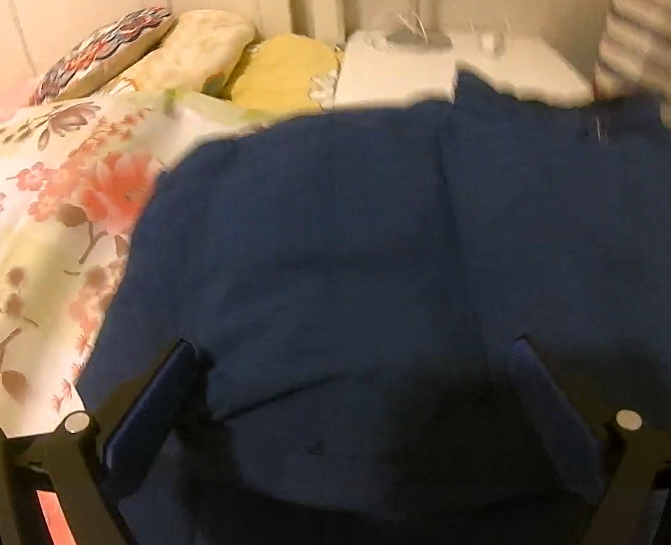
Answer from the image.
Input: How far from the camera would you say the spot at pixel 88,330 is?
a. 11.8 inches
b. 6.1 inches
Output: b. 6.1 inches
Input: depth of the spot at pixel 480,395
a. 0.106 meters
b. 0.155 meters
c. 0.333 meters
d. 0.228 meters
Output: a. 0.106 meters
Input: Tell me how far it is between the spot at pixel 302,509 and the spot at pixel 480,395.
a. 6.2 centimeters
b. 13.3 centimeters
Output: a. 6.2 centimeters
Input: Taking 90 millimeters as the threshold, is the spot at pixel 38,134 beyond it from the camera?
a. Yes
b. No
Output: a. Yes
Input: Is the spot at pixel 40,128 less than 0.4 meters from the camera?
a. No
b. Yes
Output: b. Yes
